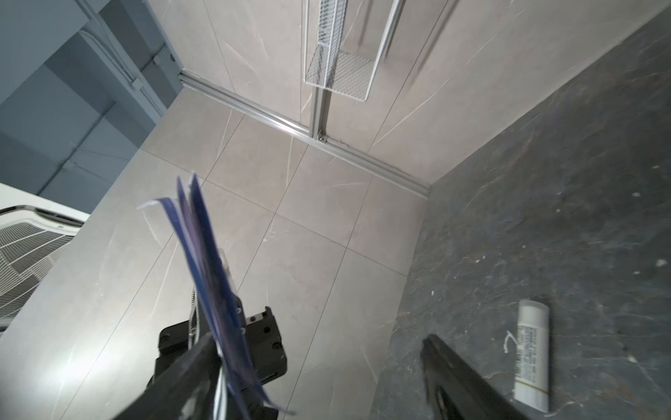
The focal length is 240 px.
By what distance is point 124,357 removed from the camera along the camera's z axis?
61.9cm

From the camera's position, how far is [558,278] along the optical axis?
0.268 metres

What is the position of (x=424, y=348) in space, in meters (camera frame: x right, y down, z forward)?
(0.042, 0.052, 0.095)

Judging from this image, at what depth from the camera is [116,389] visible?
1.967 ft

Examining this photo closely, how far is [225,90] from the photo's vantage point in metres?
0.849

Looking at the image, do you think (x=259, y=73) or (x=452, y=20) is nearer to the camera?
(x=452, y=20)

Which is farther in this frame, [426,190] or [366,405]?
[426,190]

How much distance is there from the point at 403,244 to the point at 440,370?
0.726 metres

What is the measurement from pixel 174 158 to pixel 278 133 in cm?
35.2

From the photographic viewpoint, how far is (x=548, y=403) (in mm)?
232

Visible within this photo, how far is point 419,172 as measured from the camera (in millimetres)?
773

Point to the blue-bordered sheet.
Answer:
[207, 277]

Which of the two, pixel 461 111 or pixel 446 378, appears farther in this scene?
pixel 461 111

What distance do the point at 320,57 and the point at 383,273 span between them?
57.7 centimetres

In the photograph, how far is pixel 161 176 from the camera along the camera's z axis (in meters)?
0.768

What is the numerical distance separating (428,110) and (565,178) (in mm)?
317

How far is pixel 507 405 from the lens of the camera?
0.199 ft

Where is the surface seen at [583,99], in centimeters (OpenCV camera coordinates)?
(36.9, -14.5, 33.0)
